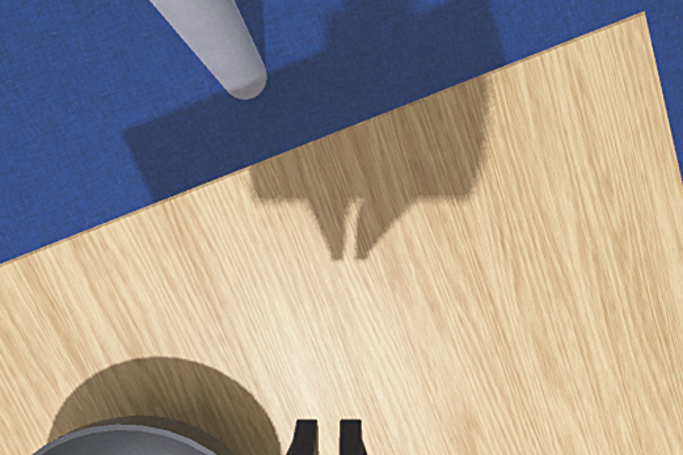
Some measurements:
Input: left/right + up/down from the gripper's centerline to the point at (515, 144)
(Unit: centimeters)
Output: right 10.2, then up 9.1
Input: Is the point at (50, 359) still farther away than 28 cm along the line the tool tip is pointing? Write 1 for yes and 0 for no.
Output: 0
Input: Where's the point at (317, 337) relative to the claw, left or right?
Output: left
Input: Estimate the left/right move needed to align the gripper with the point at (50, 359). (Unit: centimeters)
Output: left 17.0
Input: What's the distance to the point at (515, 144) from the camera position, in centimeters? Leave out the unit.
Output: 22.8
